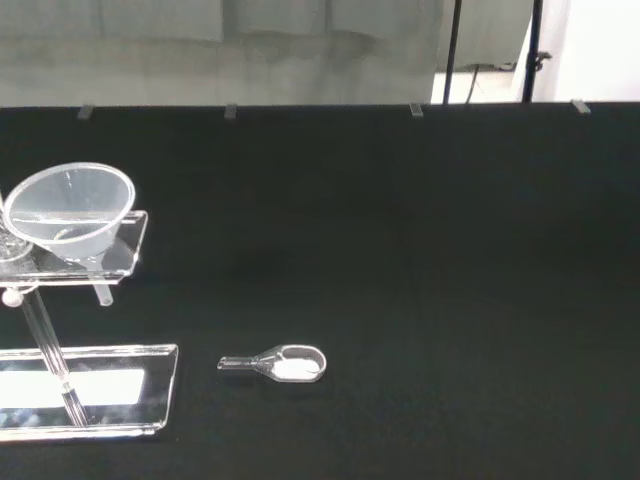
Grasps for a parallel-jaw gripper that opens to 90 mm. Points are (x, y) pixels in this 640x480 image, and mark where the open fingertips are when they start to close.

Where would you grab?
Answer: [[291, 373], [297, 343]]

